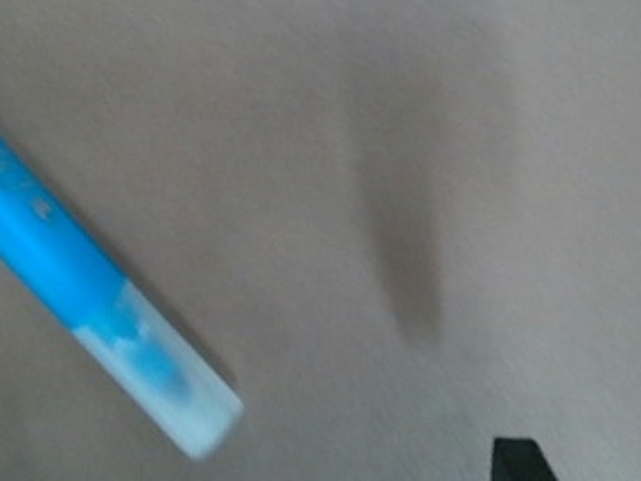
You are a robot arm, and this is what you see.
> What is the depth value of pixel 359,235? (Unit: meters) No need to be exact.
around 0.17 metres
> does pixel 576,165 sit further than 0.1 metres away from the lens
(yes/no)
yes
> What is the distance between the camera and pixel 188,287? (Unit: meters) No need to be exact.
around 0.18 metres
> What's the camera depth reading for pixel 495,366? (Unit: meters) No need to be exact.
around 0.18 metres
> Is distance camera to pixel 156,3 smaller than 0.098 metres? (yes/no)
no
